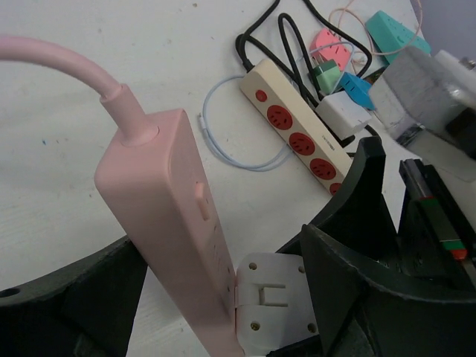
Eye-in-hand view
**Question:** Which object has less sideways clearance from the picture's left border, the pink adapter seen at column 149, row 178 or the beige power strip seen at column 265, row 85? Answer in JSON.
**Answer:** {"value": "the pink adapter"}

**Question:** Would light from a torch held at the pink adapter seen at column 149, row 178 have to travel right or left across the picture to reach the beige power strip seen at column 265, row 85? Answer in JSON.
**Answer:** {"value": "right"}

